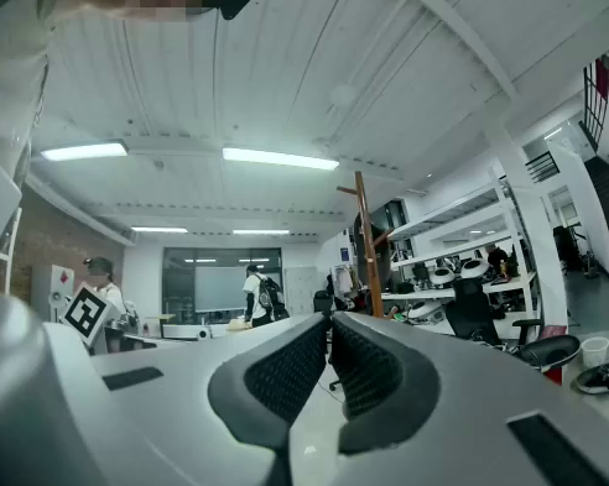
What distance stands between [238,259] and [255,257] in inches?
20.28

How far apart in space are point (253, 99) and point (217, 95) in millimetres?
330

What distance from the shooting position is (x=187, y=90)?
1207 millimetres

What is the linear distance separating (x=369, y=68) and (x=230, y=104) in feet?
4.204

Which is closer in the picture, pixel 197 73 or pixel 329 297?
pixel 197 73

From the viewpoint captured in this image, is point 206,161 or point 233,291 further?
point 233,291

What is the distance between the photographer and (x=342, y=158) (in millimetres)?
2299

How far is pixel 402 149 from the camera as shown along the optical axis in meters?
2.115

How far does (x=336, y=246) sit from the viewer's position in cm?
619.8

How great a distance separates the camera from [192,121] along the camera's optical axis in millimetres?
1550

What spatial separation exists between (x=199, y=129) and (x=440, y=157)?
3066 mm

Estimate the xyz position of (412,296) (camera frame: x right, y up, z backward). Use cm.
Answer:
(128.5, -67.5, -201.2)

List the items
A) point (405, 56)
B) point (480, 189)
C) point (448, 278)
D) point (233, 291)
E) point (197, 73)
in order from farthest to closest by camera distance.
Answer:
point (233, 291) > point (448, 278) > point (480, 189) > point (197, 73) > point (405, 56)

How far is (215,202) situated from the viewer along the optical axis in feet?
10.925

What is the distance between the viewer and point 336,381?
6.718 ft

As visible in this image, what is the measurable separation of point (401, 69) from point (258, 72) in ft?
4.016

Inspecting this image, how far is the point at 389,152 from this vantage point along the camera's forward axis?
86.99 inches

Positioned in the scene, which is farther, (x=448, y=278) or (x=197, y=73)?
(x=448, y=278)

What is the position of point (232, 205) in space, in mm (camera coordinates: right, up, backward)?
(-1437, 706, -3553)

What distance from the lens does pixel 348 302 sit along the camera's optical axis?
576.2 centimetres

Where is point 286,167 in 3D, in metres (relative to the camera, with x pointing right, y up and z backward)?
(-0.267, 1.046, -2.473)

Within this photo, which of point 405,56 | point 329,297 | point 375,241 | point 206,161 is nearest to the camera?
point 375,241

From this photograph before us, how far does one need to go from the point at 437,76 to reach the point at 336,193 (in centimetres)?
246.0
